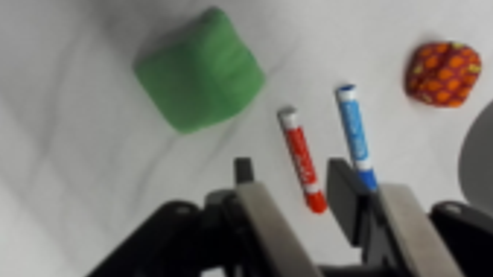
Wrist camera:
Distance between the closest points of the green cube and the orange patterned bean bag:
0.159 meters
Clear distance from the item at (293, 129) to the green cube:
0.036 meters
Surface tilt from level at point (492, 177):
50 degrees
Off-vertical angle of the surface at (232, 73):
54 degrees
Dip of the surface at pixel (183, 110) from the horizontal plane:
41 degrees
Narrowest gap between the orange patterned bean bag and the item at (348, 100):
0.056 meters
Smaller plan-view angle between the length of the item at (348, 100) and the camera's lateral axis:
73 degrees
